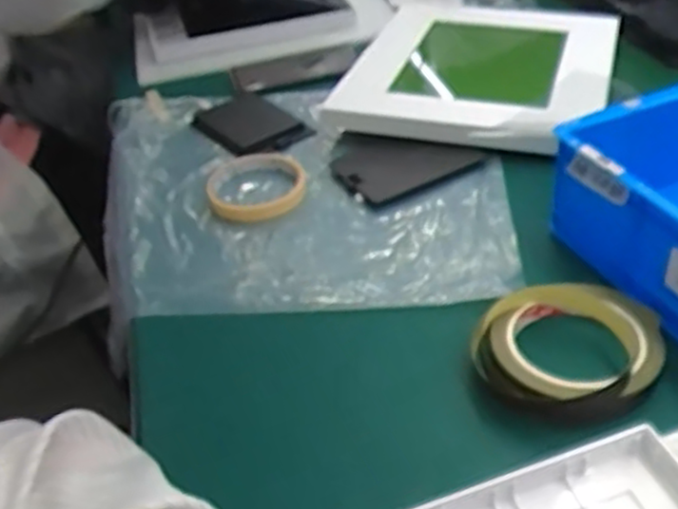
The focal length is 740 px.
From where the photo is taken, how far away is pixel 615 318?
1.596ft

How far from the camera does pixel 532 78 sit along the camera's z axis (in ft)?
3.645

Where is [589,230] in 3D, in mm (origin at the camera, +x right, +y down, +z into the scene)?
(176, -17, 522)

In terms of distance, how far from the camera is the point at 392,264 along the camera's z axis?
549 millimetres

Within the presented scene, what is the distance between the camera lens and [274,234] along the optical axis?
60.0 centimetres

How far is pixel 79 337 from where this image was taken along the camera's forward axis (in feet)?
3.929

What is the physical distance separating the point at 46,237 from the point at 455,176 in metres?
0.636

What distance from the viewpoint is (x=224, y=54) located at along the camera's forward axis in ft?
3.020

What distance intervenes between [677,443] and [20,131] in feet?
3.247

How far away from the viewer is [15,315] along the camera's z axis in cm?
103.4

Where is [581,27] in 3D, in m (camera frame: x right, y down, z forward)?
(0.253, -0.237, 0.776)

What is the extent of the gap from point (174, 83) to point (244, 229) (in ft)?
1.182

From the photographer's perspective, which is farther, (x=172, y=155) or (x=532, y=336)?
(x=172, y=155)

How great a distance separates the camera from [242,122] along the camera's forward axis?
0.835m

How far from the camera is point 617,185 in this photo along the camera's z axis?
18.49 inches

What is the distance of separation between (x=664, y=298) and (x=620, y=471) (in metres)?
0.135

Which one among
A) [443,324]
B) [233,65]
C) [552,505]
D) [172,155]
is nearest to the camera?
[552,505]

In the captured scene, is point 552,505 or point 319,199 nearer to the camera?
point 552,505

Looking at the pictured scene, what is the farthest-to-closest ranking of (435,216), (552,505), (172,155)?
(172,155), (435,216), (552,505)

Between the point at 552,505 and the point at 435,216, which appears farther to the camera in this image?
the point at 435,216

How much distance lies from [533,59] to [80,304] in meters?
0.750

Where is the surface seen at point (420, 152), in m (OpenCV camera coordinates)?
(0.073, -0.092, 0.668)

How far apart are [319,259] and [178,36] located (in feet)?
1.540
